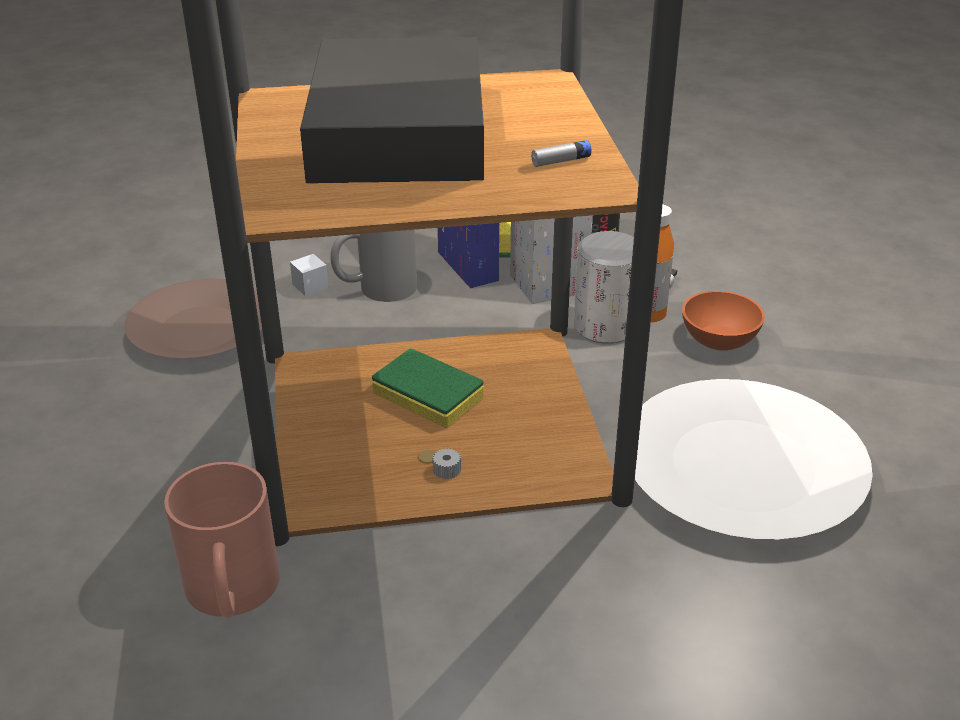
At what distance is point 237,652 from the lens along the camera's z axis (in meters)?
0.93

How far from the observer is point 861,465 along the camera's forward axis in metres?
1.09

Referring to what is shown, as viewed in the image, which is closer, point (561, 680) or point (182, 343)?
point (561, 680)

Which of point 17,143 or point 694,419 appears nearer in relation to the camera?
point 694,419

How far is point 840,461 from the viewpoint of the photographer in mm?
1107

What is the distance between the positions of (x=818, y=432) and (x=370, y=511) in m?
0.46

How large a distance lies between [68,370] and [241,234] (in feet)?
1.66

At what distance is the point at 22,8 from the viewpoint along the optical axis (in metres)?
2.24

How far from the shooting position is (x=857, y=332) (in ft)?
4.29

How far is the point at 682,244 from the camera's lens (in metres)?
1.48

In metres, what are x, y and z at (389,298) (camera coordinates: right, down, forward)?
(-0.109, -0.074, 1.363)

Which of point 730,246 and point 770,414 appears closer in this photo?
point 770,414

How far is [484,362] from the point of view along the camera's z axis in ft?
4.11

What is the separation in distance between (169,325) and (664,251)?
1.899 ft

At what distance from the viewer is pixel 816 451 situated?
3.699 feet

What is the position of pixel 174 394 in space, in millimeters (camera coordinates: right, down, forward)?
(-330, 37, 1218)

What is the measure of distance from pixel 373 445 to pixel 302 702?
308 millimetres

